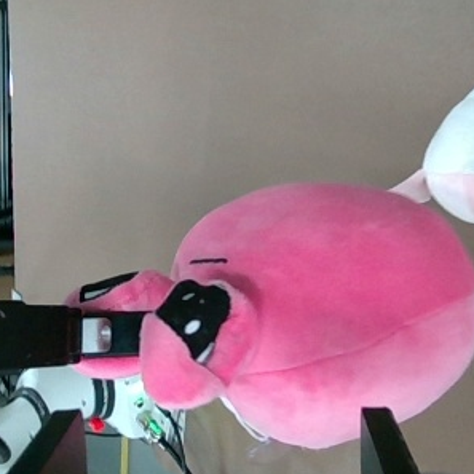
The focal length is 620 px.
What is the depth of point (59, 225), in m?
1.412
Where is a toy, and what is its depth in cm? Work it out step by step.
Location: (339, 307)
Edges: (158, 404), (454, 231)
Size in the image = sqrt((454 - 158)^2 + (404 - 231)^2) = 343 px
True size: about 15.1 cm
Distance from the camera = focal length * true size / size in the image = 620 * 15.1 / 343 = 27.3 cm
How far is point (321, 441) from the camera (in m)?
0.262
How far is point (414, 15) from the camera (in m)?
0.664
